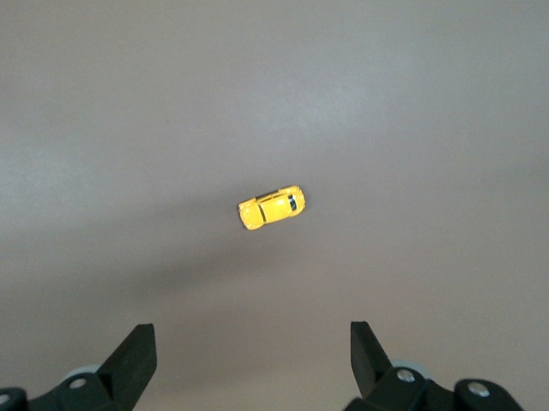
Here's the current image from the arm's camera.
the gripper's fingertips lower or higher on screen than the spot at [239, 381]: higher
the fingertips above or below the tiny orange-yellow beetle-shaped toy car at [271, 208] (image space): below
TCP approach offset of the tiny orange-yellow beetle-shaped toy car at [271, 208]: 367 millimeters
